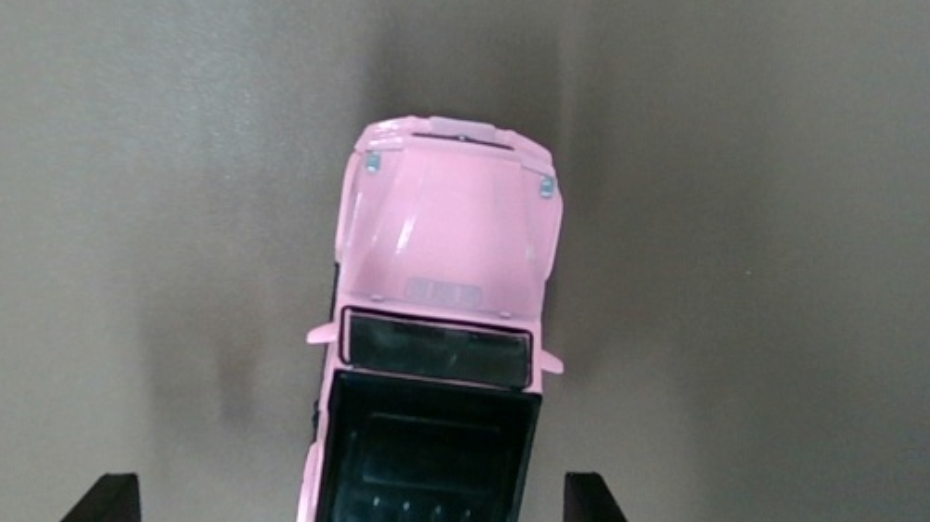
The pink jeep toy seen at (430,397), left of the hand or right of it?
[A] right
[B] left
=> A
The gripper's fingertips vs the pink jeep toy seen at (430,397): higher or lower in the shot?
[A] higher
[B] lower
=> B
